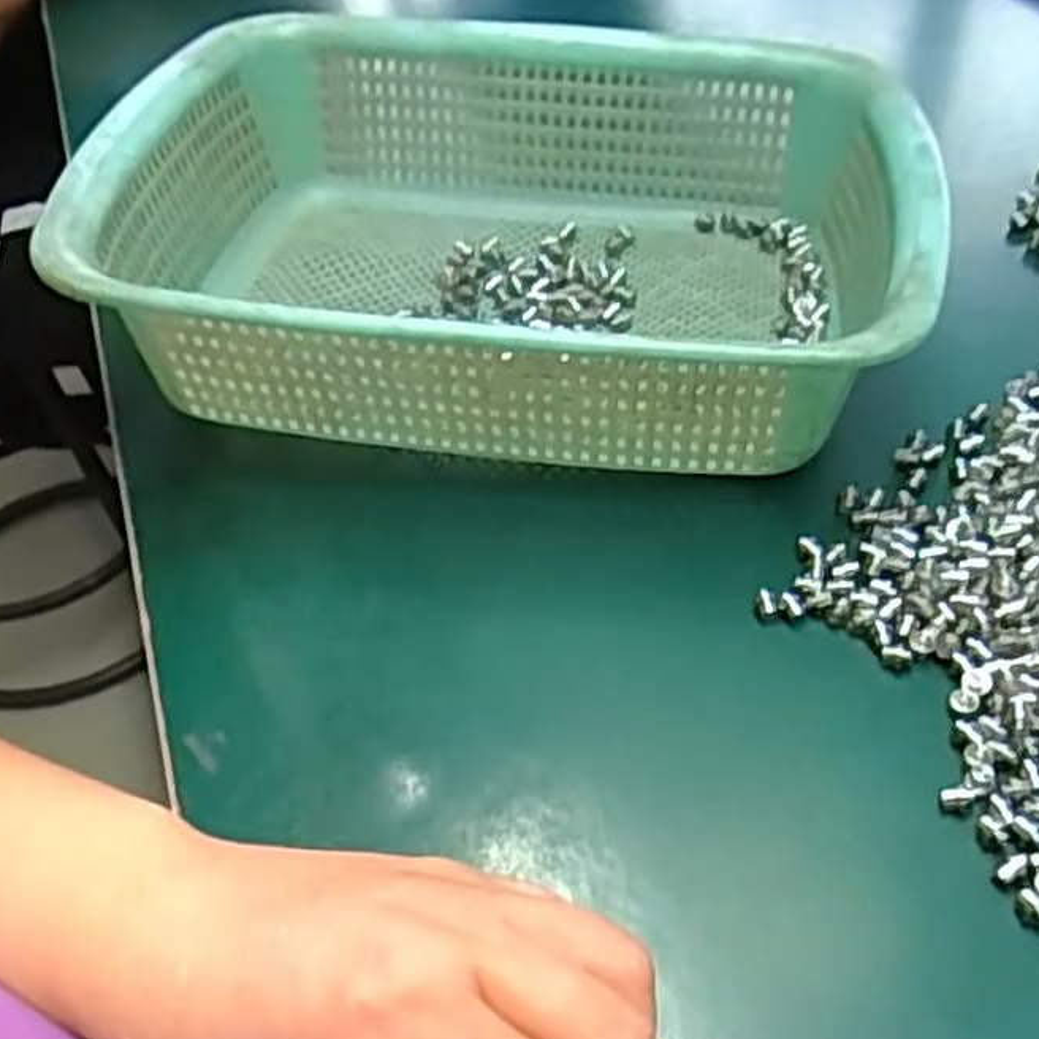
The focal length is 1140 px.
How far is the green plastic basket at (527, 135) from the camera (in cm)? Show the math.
Edge pixels: (42, 209), (943, 284)
True size ≈ 34.5 cm
Size in the image = √((943 - 42)² + (284 - 209)²) = 904 px
Distance = focal length × true size / size in the image = 1140 × 34.5 / 904 = 43.5 cm
